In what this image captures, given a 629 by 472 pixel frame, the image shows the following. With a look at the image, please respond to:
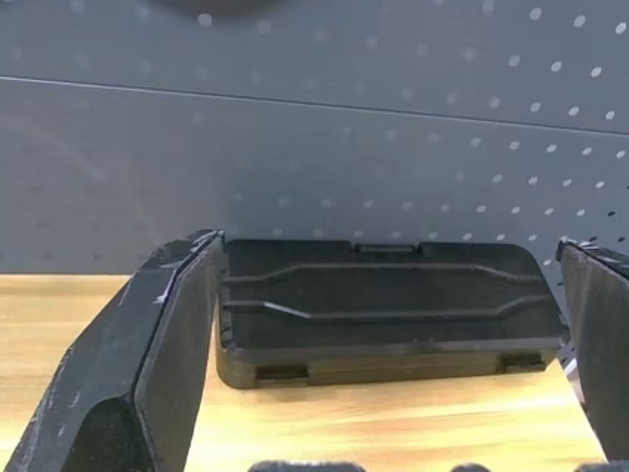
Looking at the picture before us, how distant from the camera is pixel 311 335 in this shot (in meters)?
0.30

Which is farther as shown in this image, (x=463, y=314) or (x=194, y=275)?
(x=463, y=314)

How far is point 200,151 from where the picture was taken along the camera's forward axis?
0.29 meters

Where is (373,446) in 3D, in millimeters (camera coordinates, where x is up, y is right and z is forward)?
(-106, 30, 298)

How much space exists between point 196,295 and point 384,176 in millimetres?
227

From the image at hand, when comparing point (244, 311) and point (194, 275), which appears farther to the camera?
point (244, 311)

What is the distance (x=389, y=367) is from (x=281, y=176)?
0.387ft

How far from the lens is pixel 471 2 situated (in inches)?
10.11

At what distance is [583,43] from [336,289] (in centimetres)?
18.1

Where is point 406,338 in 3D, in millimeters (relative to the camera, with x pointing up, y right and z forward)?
(-55, 49, 315)

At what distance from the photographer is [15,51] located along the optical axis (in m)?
0.24

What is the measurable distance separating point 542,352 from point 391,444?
0.11m

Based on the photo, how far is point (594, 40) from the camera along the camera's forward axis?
0.925 ft

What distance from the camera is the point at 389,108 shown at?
0.29 meters

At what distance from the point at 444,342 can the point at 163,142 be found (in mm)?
180

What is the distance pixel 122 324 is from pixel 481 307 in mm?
279

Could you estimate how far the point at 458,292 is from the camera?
344 mm

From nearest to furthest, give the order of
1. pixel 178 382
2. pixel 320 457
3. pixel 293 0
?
1. pixel 178 382
2. pixel 293 0
3. pixel 320 457

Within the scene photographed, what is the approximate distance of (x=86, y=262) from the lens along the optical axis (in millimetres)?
332

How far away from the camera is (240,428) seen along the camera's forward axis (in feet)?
0.96

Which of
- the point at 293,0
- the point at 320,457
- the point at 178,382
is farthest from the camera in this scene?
the point at 320,457

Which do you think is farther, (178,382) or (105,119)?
(105,119)

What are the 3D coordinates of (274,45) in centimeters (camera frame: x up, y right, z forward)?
(8.4, -1.8, 25.7)
